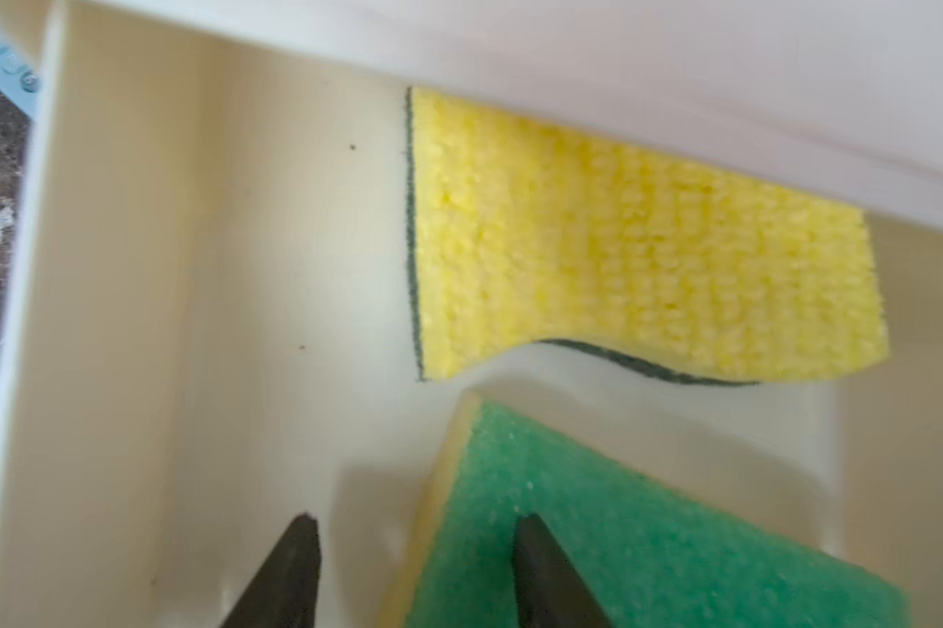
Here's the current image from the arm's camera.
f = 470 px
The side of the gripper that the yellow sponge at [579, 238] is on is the right.
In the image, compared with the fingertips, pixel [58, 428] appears higher.
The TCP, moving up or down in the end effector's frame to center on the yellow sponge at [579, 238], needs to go 4.9cm up.
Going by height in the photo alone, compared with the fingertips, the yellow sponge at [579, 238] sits higher.
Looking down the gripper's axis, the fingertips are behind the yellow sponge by 3.0cm.
